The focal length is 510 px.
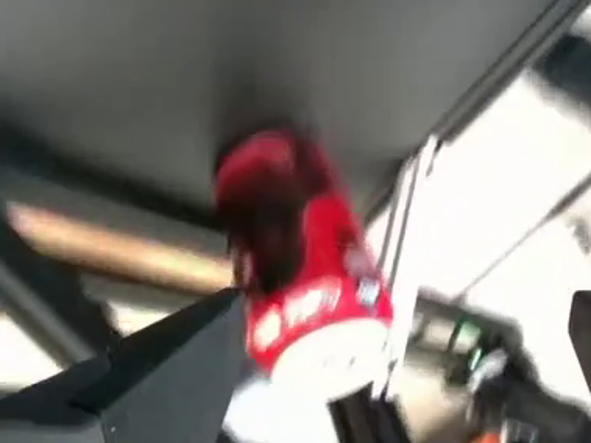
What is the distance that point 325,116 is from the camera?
289 millimetres

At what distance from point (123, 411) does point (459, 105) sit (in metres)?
0.28

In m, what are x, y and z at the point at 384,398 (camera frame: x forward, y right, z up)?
(0.269, 0.048, -0.096)

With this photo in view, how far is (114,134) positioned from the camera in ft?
0.88

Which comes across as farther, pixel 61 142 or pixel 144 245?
pixel 144 245

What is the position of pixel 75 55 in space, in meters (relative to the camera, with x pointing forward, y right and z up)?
(0.235, -0.096, 0.073)

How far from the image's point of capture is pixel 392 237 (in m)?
0.29

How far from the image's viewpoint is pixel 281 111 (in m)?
0.28

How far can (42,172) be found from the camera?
0.855 feet

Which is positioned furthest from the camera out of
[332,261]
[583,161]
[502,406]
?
[583,161]

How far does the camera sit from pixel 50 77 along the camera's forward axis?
239 millimetres

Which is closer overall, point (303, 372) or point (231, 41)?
point (303, 372)

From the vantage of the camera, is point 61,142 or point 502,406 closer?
point 61,142

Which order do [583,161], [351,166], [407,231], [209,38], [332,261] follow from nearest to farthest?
[332,261]
[209,38]
[407,231]
[351,166]
[583,161]

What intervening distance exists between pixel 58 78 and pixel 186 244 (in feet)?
0.37

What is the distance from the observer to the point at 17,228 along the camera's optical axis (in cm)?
21.7

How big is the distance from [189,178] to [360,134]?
0.10m

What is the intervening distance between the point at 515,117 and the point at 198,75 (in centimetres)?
118.9

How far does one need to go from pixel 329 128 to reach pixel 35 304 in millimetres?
173

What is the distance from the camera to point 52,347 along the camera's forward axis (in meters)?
0.20

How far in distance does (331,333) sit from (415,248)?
102mm

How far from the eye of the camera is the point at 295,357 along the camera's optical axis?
19.9cm

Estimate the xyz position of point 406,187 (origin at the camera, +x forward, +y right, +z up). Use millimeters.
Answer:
(306, 69, 21)
